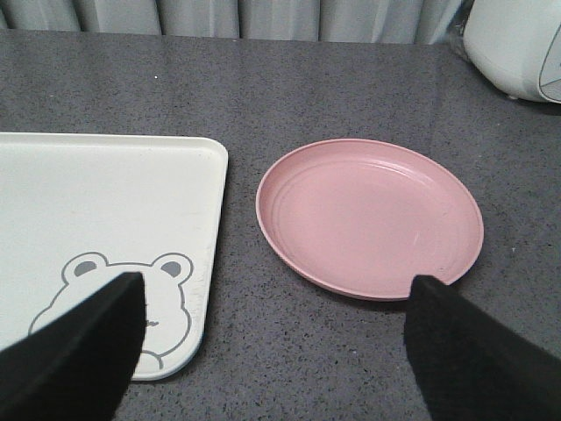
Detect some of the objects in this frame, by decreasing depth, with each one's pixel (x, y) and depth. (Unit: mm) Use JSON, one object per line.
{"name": "white appliance", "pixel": [515, 44], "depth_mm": 533}
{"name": "pink plate", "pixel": [358, 218], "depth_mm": 409}
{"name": "white tray", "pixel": [78, 212], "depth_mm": 407}

